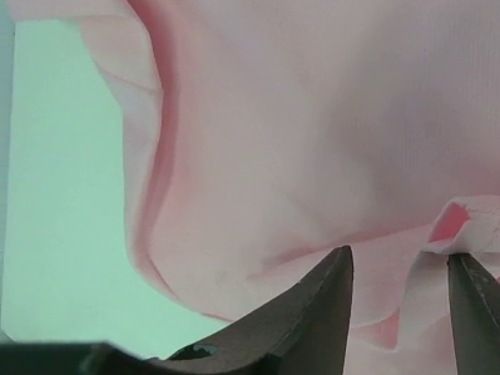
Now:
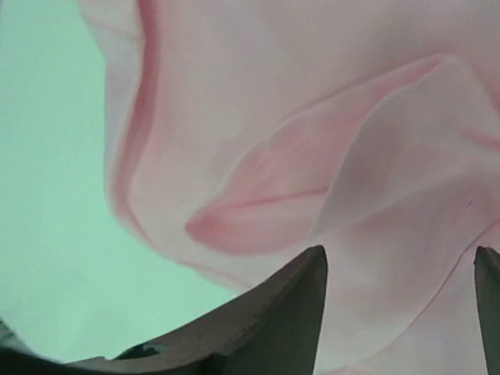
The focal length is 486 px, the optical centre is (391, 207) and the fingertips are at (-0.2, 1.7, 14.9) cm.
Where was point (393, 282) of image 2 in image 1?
[439, 345]
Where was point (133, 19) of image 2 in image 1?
[150, 71]
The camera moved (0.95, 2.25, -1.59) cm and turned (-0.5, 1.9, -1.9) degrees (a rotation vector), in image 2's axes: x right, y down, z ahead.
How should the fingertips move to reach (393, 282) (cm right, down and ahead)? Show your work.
Match in image 1: (439, 345)
Lens distortion: small
With the camera's turn undone = (439, 345) rotated by (0.5, -1.9, 1.9) degrees = (418, 341)
Shift in y = 341 - 282 = 59 px
Pixels from centre = 341 - 207 = 134 px
Depth = (focal length × move down - pixels from centre × move ahead) / shift = (486 × 2.25 - 134 × (-1.59)) / 59 = (1093.5 - (-213.06)) / 59 = 1306.56 / 59 = 22.1 cm
Right of the camera = (x - centre x) × depth / focal length = (393 - 391) × 22.1 / 486 = 0.1 cm
Down from the camera = (y - centre y) × depth / focal length = (282 - 207) × 22.1 / 486 = 3.4 cm
From the fingertips = (right, down, depth) - fingertips = (0.1, 3.4, 22.1) - (-0.2, 1.7, 14.9) = (0.3, 1.7, 7.2) cm
Would the fingertips close on that exact spot? no
